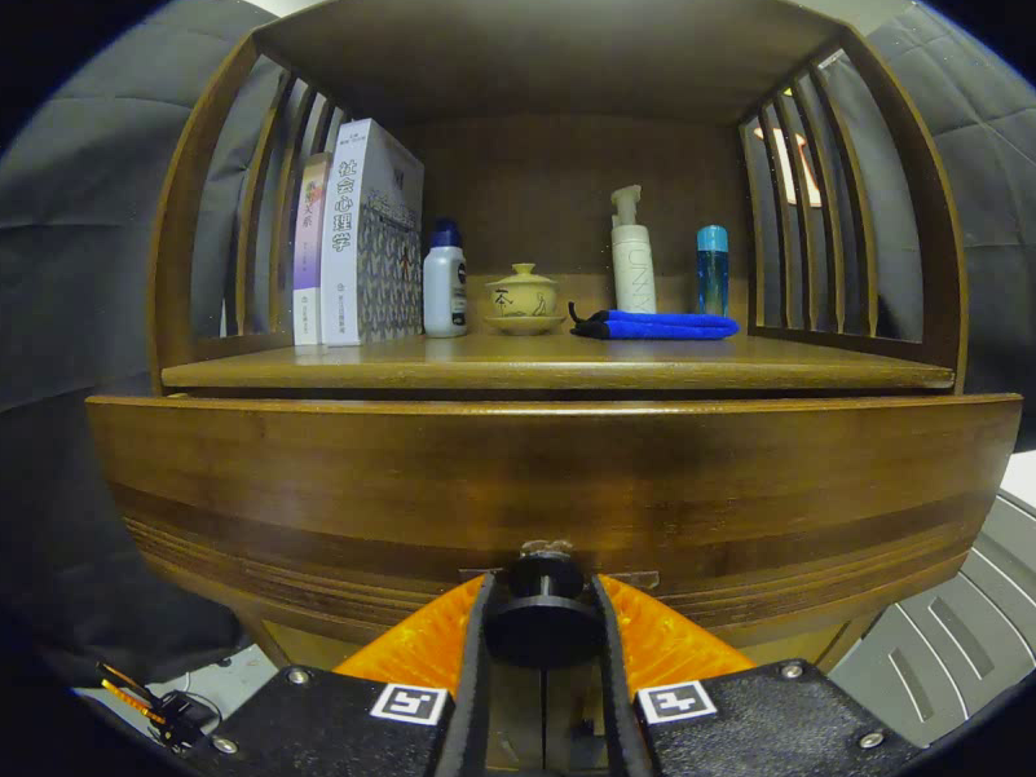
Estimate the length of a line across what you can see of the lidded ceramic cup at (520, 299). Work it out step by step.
True span: about 6.7 cm
Edges: (489, 299), (556, 299)
Span in the image = 556 - 489 = 67 px
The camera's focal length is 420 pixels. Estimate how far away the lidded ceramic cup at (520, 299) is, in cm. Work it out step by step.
Distance from the camera = focal length * true span / span in the image = 420 * 6.7 / 67 = 42.0 cm
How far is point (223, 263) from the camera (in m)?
0.267
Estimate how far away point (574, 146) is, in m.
0.466
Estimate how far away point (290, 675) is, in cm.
5.9
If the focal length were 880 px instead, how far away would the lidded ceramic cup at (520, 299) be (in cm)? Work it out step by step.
Distance from the camera = focal length * true span / span in the image = 880 * 6.7 / 67 = 88.0 cm
